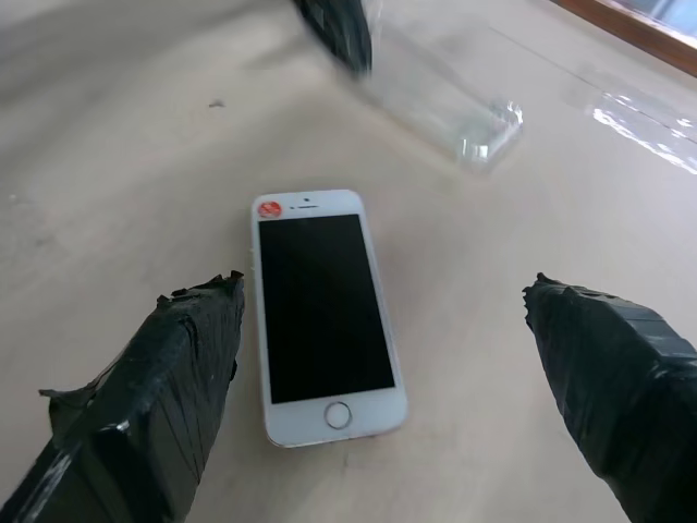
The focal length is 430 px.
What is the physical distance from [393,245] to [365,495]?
0.107 m

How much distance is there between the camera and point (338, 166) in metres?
0.230

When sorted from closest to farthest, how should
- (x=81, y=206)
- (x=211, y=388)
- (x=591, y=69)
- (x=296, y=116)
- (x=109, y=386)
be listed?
(x=109, y=386) → (x=211, y=388) → (x=81, y=206) → (x=296, y=116) → (x=591, y=69)

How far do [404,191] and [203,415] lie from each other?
0.564ft

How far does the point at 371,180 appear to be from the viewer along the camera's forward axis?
0.227 metres

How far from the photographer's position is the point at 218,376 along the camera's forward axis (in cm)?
8.5

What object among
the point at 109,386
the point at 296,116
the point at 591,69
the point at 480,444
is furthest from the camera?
the point at 591,69

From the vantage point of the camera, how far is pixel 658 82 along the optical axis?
31.2 centimetres

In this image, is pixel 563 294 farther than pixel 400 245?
No

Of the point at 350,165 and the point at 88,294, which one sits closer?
the point at 88,294

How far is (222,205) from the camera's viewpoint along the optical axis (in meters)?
0.206

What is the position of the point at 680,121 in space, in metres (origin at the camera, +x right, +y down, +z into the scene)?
(0.225, -0.094, 0.284)

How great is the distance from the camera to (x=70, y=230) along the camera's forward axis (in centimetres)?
18.9

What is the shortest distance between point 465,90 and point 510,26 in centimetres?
10.5

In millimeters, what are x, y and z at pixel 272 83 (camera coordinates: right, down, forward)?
(-42, -108, 259)

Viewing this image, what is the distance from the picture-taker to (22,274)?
17.6 centimetres

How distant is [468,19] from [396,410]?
30.5cm

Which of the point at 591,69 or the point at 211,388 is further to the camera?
the point at 591,69

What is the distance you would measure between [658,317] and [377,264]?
131mm

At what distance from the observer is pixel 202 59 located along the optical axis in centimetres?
26.4

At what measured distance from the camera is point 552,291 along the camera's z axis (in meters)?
0.093

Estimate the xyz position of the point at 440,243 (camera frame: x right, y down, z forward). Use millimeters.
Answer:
(47, -9, 208)

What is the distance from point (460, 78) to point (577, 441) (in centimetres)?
25.5
